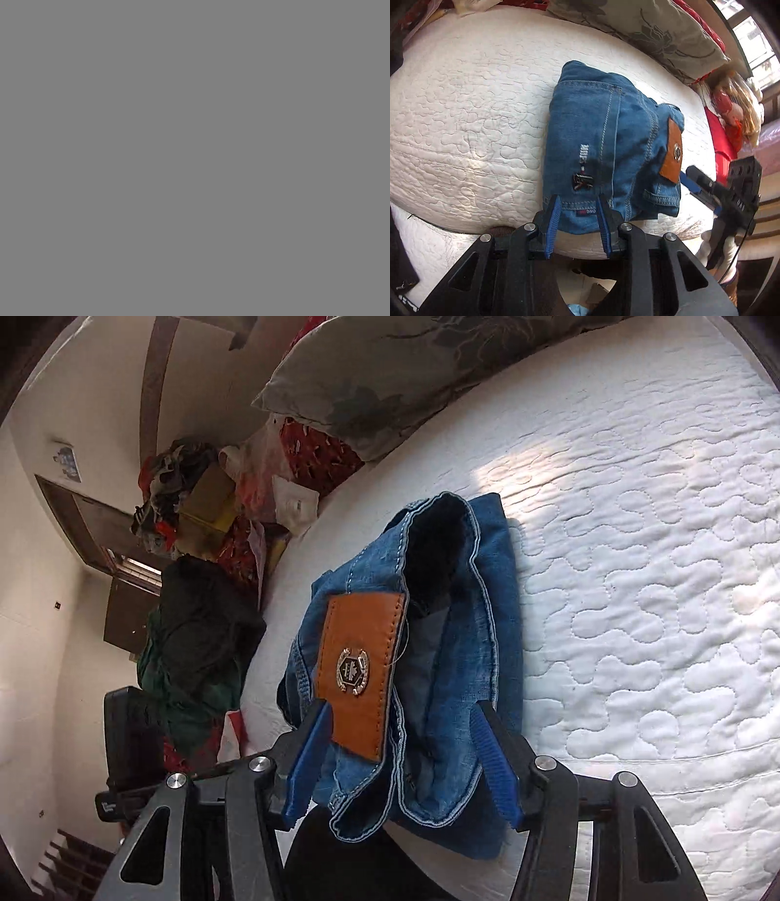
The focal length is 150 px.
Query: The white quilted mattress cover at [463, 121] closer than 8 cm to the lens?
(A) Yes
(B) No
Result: B
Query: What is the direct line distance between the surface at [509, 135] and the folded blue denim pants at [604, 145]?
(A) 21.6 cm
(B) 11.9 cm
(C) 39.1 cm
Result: B
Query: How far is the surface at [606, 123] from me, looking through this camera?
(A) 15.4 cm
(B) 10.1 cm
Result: A
